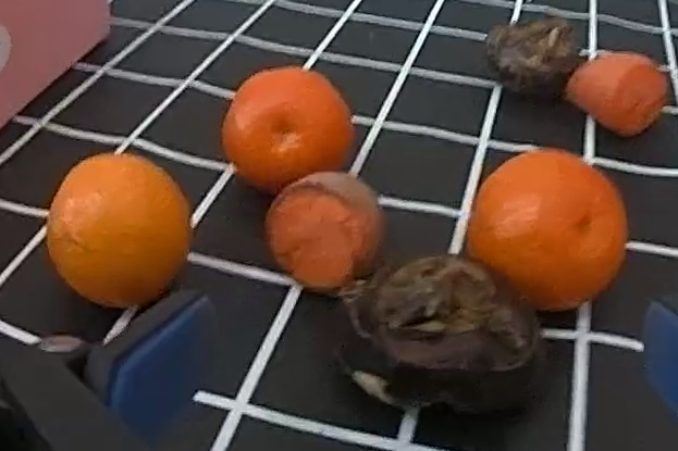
If you cut the photo in half but wanted to keep the dark shrivelled fruit seen at (443, 337), which half would you keep, right or left?
[a] right [b] left
Answer: a
Does the dark shrivelled fruit seen at (443, 337) appear somewhere other than right of the photo's centre?
[a] yes [b] no
Answer: b
